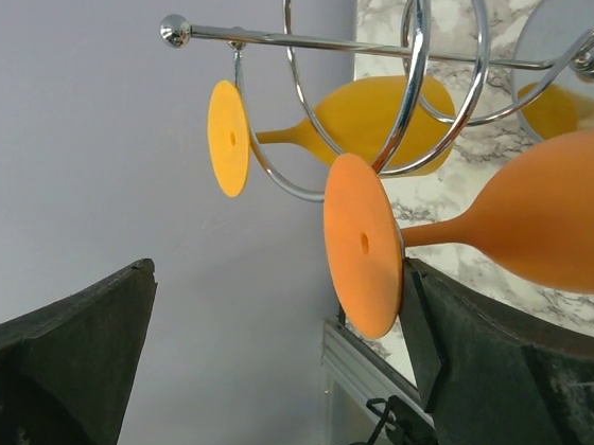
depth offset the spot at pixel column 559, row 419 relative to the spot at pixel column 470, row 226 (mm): -105
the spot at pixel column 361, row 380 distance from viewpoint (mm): 660
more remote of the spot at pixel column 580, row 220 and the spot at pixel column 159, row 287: spot at pixel column 159, row 287
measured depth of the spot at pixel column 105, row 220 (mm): 537
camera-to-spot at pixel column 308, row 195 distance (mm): 216
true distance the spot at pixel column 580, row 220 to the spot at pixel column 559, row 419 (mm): 105
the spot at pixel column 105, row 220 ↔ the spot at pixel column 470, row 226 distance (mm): 489
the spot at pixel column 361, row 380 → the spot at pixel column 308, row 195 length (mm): 525
